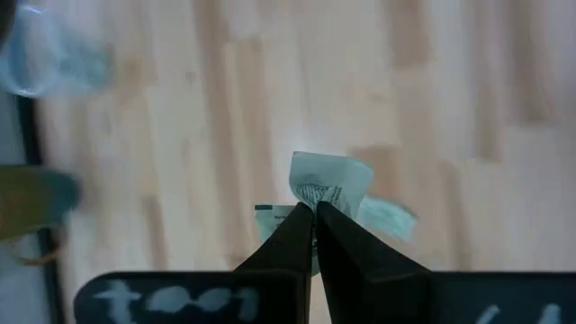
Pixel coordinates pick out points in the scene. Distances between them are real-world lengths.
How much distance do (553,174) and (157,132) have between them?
439mm

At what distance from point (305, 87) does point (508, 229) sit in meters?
0.244

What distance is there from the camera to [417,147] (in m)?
0.292

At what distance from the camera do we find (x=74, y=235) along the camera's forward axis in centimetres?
46.1

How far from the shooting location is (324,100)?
31.8cm

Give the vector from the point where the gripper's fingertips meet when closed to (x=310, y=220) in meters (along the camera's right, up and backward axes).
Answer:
(-0.004, 0.002, 0.021)

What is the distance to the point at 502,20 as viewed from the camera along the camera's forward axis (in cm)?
26.1

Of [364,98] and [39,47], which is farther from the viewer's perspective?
[39,47]

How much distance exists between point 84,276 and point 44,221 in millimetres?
120

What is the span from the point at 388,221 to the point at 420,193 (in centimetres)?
4.4

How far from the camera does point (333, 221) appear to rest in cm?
8.7

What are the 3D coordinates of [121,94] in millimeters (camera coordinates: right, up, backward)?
(-238, 100, -408)

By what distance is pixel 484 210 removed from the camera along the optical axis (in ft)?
0.909

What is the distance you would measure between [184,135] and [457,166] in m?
0.318

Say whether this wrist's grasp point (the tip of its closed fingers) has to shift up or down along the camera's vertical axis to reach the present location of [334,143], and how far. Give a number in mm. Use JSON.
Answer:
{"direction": "up", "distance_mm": 42}

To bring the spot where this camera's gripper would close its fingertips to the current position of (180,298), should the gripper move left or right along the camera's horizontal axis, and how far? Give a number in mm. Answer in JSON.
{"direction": "left", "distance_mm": 23}

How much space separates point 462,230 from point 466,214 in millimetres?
17

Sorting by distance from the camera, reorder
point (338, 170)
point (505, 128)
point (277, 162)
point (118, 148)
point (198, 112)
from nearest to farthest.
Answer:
point (338, 170) < point (505, 128) < point (277, 162) < point (198, 112) < point (118, 148)

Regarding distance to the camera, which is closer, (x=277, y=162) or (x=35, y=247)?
(x=277, y=162)

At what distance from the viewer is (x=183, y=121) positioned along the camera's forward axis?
379 mm

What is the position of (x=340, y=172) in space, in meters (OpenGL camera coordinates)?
(0.021, -0.003, -0.120)

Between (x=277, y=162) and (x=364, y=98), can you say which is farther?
(x=277, y=162)

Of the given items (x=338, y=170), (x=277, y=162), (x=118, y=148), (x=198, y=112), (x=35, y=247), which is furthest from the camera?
(x=35, y=247)

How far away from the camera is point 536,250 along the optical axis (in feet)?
0.873

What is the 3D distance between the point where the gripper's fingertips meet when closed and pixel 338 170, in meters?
0.022

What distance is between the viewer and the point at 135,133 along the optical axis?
0.406 metres

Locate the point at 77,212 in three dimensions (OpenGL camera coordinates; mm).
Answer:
(-334, -76, -454)
